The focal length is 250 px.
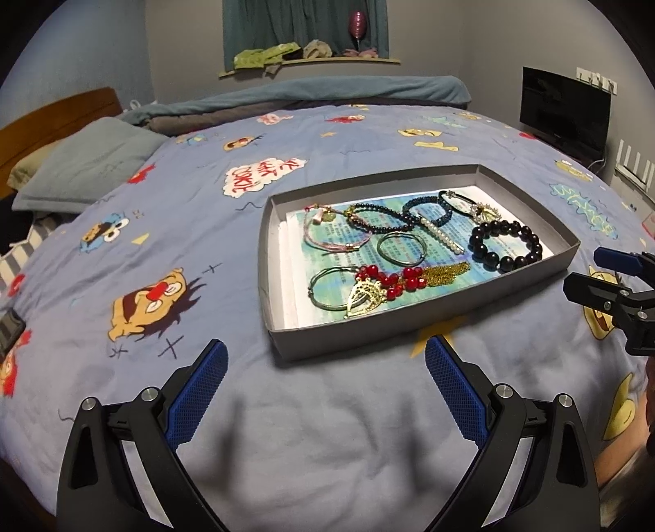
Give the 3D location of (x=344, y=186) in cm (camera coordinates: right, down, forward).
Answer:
(2.0, -9.8, 28.5)

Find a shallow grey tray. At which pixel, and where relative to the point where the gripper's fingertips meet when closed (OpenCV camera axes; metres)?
(413, 324), offset (0.057, 0.001, 0.027)

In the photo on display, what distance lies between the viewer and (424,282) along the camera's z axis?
0.622 feet

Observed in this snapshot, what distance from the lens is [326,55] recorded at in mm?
1672

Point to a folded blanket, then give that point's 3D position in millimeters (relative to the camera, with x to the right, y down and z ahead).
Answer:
[328,90], at (3, -838, 958)

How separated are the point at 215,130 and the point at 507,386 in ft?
3.40

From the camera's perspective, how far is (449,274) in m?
0.20

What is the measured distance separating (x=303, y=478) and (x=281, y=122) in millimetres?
909

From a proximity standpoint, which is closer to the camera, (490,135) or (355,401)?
(355,401)

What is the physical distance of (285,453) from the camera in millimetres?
119

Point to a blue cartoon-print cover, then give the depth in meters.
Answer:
[328,409], 0.138 meters

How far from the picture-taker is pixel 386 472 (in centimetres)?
11.5

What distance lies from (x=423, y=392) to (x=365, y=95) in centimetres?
122.7

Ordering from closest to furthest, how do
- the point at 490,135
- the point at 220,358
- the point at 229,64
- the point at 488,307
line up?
the point at 220,358 → the point at 488,307 → the point at 490,135 → the point at 229,64

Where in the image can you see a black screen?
[565,111]

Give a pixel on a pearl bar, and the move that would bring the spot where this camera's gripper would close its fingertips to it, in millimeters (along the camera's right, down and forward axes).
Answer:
[440,235], offset (111, -69, 97)

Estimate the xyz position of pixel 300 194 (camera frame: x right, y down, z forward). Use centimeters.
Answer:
(-3.1, -8.7, 28.1)

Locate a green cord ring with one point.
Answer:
(401, 248)

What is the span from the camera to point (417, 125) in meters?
0.63

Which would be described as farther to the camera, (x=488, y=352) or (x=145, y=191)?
(x=145, y=191)

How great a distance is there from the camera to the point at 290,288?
207 millimetres

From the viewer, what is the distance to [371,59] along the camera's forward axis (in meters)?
1.66

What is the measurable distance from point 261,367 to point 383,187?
0.798ft
